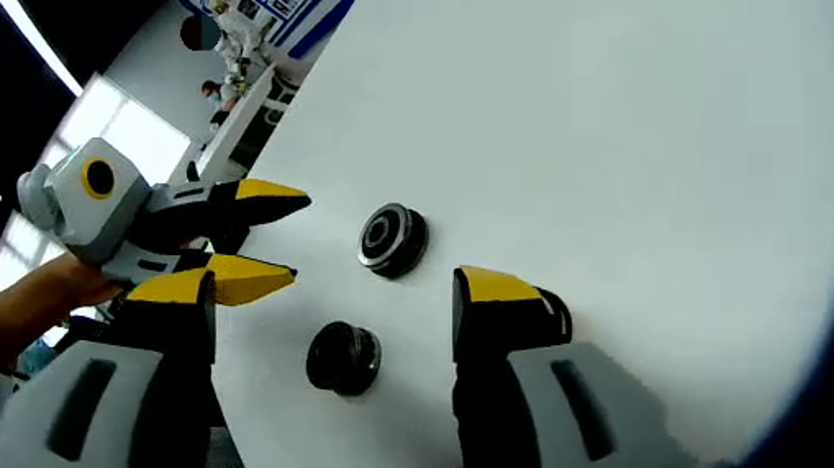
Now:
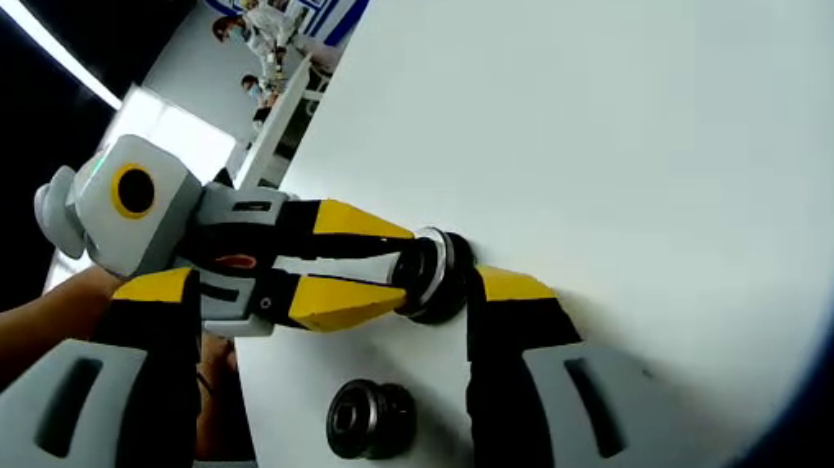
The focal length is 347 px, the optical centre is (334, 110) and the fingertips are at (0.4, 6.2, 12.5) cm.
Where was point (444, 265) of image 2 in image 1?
[404, 231]
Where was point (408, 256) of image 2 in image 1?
[376, 225]
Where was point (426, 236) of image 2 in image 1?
[391, 209]
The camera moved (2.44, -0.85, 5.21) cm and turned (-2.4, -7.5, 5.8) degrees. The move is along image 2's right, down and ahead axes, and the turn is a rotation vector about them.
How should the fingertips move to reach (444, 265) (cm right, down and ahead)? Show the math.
Match in image 1: (404, 231)
Lens distortion: too large to triangulate
Depth ≈ 12.1 cm
Right of the camera ≈ 4.3 cm
Down from the camera ≈ 6.1 cm
From the fingertips = (right, down, depth) - fingertips = (4.3, 6.1, 12.1) - (0.4, 6.2, 12.5) = (3.9, -0.1, -0.4) cm
If I closed now, would that point be between the fingertips? maybe
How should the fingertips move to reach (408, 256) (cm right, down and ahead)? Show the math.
Match in image 1: (376, 225)
Lens distortion: too large to triangulate
Depth ≈ 14.2 cm
Right of the camera ≈ 3.3 cm
Down from the camera ≈ 6.5 cm
From the fingertips = (right, down, depth) - fingertips = (3.3, 6.5, 14.2) - (0.4, 6.2, 12.5) = (2.9, 0.3, 1.7) cm
If I closed now, would that point be between the fingertips? no
